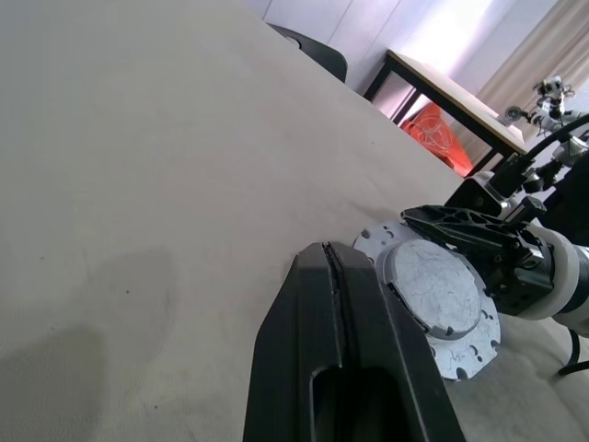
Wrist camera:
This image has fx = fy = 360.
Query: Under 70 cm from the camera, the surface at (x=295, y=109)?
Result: yes
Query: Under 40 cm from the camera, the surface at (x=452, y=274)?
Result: yes
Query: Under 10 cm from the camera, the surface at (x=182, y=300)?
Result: no
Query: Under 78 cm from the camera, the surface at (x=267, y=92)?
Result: yes
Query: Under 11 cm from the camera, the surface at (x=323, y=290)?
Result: yes
